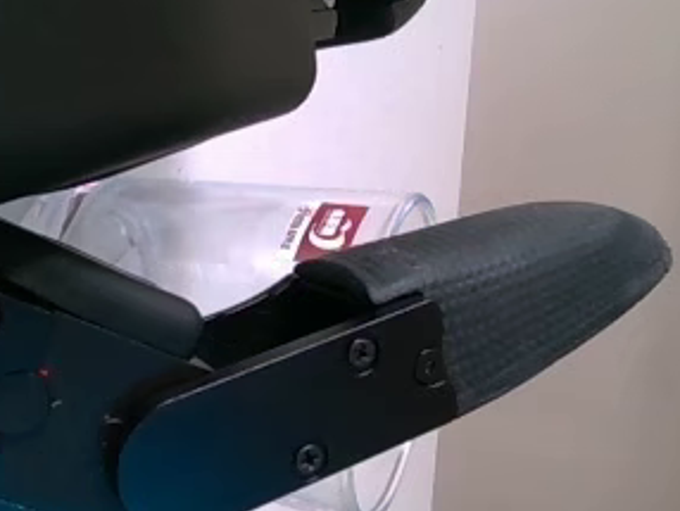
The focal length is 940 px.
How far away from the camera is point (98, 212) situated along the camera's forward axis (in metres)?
0.217

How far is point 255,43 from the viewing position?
93 millimetres

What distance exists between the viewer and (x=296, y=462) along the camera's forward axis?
0.100m

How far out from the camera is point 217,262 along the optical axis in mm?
216

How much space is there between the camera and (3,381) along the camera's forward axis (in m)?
0.092

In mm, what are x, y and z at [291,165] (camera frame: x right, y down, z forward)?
(-19, -33, 344)

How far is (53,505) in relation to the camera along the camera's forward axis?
0.097 meters

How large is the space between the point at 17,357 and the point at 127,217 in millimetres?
129

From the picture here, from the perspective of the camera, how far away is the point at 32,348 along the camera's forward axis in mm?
93

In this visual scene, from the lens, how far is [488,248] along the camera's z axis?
11.4 cm

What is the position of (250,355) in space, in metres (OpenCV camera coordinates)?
(-0.010, 0.011, 0.101)

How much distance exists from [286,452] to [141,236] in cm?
13.0

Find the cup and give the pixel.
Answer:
[362, 231]
